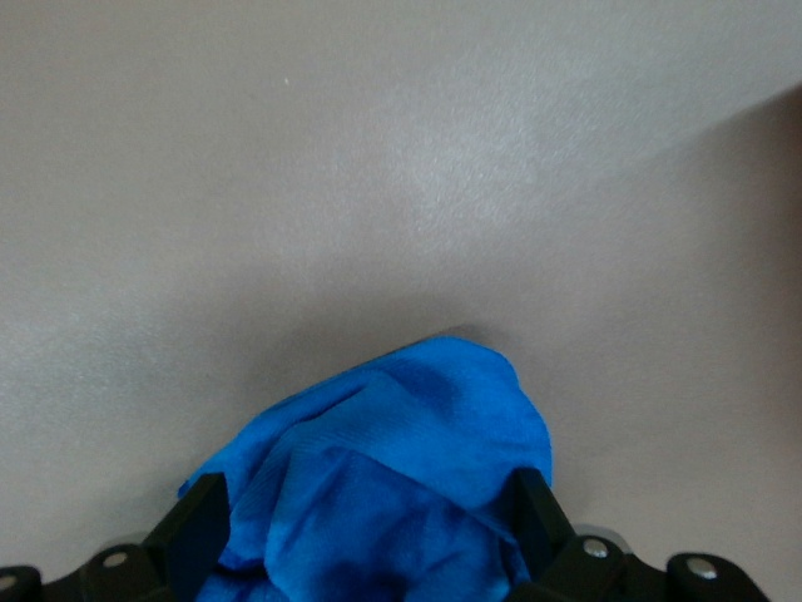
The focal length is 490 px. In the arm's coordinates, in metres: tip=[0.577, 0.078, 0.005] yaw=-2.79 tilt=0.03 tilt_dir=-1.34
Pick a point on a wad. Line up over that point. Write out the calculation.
Wad: pixel (390, 482)
Where the gripper would land: (372, 479)
Error right in the image ≈ 0.007 m
Error up in the image ≈ 0.007 m
Image right, in the arm's axes = (cos(yaw), sin(yaw)) = (cos(-2.79), sin(-2.79)) = (-0.939, -0.344)
Image up, in the arm's axes = (-sin(yaw), cos(yaw)) = (0.344, -0.939)
Move = error right * image right + error up * image up = 0.007 * (-0.939, -0.344) + 0.007 * (0.344, -0.939) = (-0.004, -0.009) m
Goal = tip + move = (0.577, 0.078) + (-0.004, -0.009) = (0.573, 0.069) m
Length of the move = sqrt((-0.004)^2 + (-0.009)^2) = 0.010 m
Already lined up (within 0.02 m)? 0.010 < 0.02, so yes
